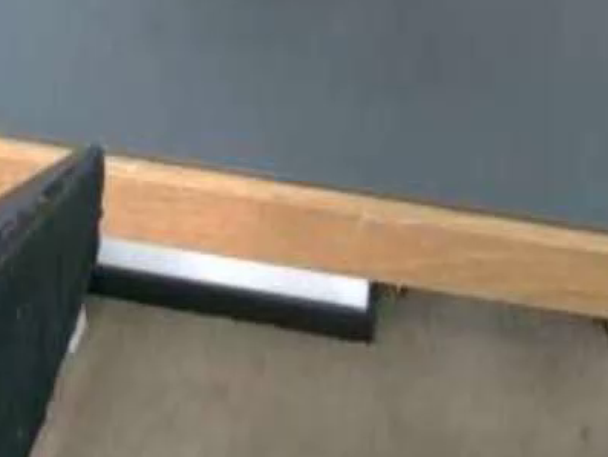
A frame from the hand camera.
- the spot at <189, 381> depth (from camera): 1168 millimeters
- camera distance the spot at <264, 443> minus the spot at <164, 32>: 811 millimeters
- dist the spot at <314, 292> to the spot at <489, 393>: 297 millimeters
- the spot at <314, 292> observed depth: 1214 millimeters
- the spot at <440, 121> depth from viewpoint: 264 millimeters
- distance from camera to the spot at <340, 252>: 246 millimeters
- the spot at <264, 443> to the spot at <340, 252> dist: 891 millimeters
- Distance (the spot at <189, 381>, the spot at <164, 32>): 910 millimeters
